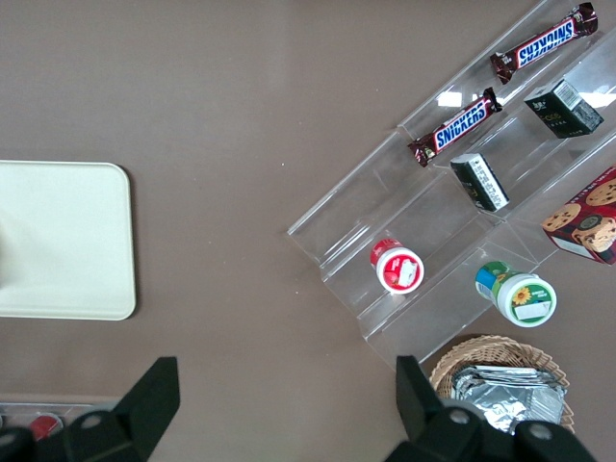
How far into the scene is the spot at pixel <407, 382>, counting from the camera? Answer in inches. A rough figure will do.

~5 inches

How far into the scene is the spot at pixel <489, 93>, counting from the camera? Answer in inches. A rough figure will do.

~20 inches

How far into the scene is the spot at pixel <361, 156>, counting from the camera? Answer in inches. A rough figure will do.

~23 inches

How far into the scene is the spot at pixel <353, 134>, counting from the camera? Answer in inches. A rough figure will do.

~23 inches

How far into the scene is the spot at pixel <246, 282>, counting from the camera? Answer in inches. A rough figure will do.

~25 inches

How far into the scene is the spot at pixel <420, 109>, counting from the camera? Answer in inches. A rough figure will do.

~22 inches

In this picture, how far from the camera is the spot at pixel <185, 218>? Answer in inches. A rough figure will do.

~24 inches

The spot at pixel <407, 382> to the spot at pixel <361, 156>, how far? Answer in inches. A rough figure will do.

~20 inches

